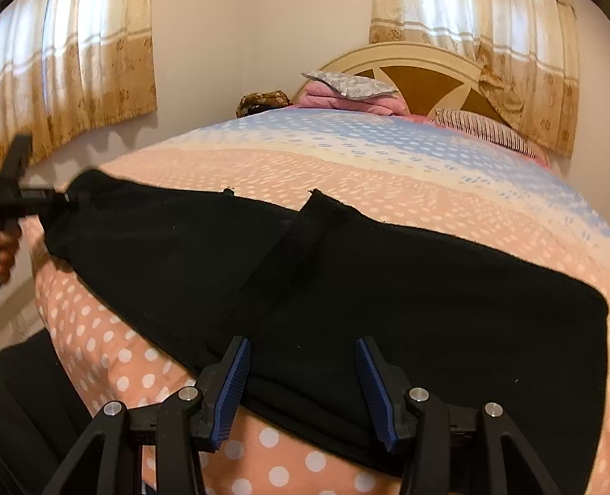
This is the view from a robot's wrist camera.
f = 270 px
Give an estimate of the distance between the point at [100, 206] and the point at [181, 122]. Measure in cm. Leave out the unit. 167.6
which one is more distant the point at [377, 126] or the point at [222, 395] point at [377, 126]
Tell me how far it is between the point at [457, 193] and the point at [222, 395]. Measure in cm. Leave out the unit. 38.6
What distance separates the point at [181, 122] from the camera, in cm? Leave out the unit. 159.6
